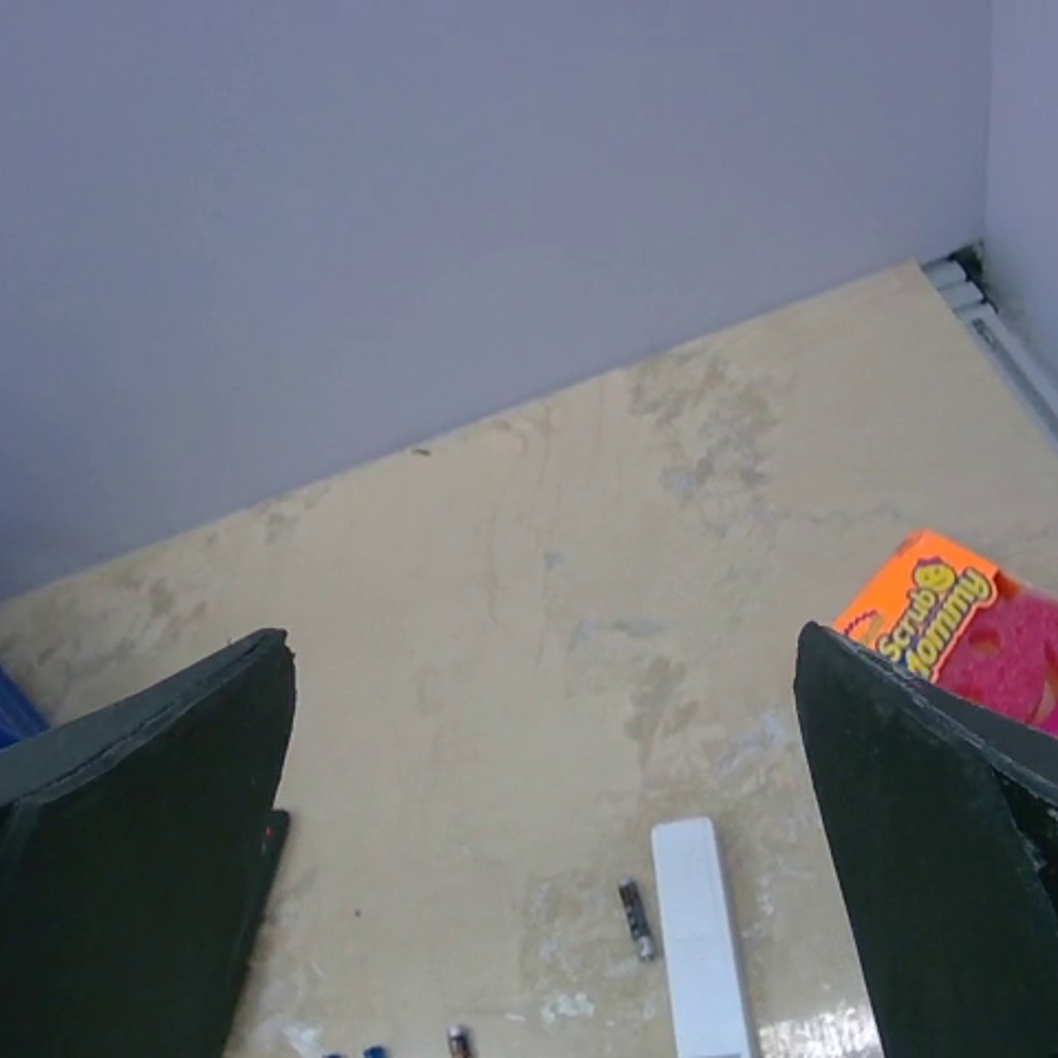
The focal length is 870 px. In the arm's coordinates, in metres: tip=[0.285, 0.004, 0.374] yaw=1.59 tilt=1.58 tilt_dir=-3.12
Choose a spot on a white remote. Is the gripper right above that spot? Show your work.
White remote: pixel (695, 913)
Going straight down, the gripper lands at: (822, 1038)
Error right in the image ≈ -0.051 m
Error up in the image ≈ 0.056 m
Image right, in the arm's axes = (cos(yaw), sin(yaw)) = (cos(1.59), sin(1.59)) = (-0.019, 1.000)
Image up, in the arm's axes = (-sin(yaw), cos(yaw)) = (-1.000, -0.019)
Move = error right × image right + error up × image up = -0.051 × (-0.019, 1.000) + 0.056 × (-1.000, -0.019) = (-0.055, -0.052) m
Goal = tip + move = (0.285, 0.004) + (-0.055, -0.052) = (0.230, -0.048) m
Length of the move = √((-0.055)² + (-0.052)²) = 0.076 m
Lined up (within 0.02 m)? 0.076 ≥ 0.02, so no
